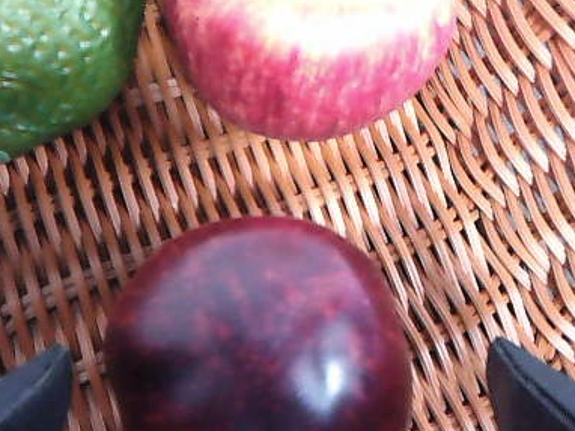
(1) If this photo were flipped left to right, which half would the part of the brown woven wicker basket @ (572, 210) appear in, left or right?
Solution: Left.
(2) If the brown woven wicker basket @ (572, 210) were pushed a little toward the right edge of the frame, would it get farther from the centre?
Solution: Yes.
